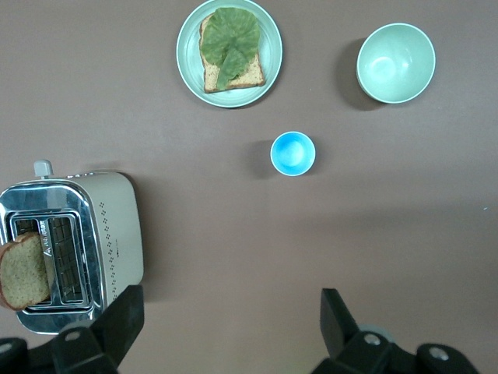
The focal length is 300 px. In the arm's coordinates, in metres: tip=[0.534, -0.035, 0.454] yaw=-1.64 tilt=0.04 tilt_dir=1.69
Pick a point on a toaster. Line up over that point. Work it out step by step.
Toaster: at (83, 214)
Where the gripper would land: (255, 199)
Error right in the image ~ -0.256 m
Error up in the image ~ 0.002 m
Image right, in the arm's axes = (cos(yaw), sin(yaw)) = (cos(-1.64), sin(-1.64)) = (-0.069, -0.998)
Image up, in the arm's axes = (-sin(yaw), cos(yaw)) = (0.998, -0.069)
Move = error right * image right + error up * image up = -0.256 * (-0.069, -0.998) + 0.002 * (0.998, -0.069) = (0.020, 0.255) m
Target = tip + move = (0.534, -0.035) + (0.020, 0.255) = (0.554, 0.220) m
Distance to move = sqrt(0.020**2 + 0.255**2) = 0.256 m
Lined up to begin with (within 0.02 m)? 0.256 >= 0.02, so no
